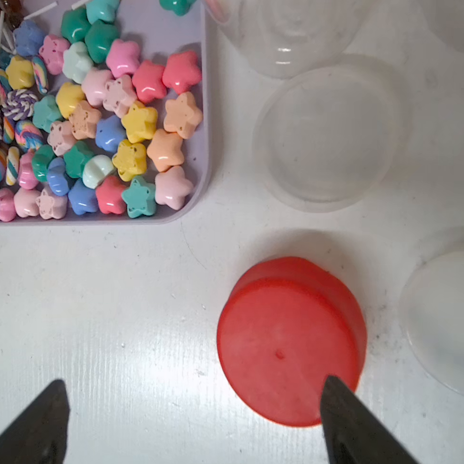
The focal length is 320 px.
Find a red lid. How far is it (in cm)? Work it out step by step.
Location: (280, 333)
Opposite edges: (235, 392), (347, 287)
Apparent span = sqrt((347 - 235)**2 + (392 - 287)**2) = 154 px
Actual span ~ 7.2 cm
Depth = focal length * actual span / apparent span = 320 * 7.2 / 154 = 15.0 cm
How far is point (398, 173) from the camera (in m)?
0.15
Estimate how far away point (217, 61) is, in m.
0.19
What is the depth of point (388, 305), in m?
0.15
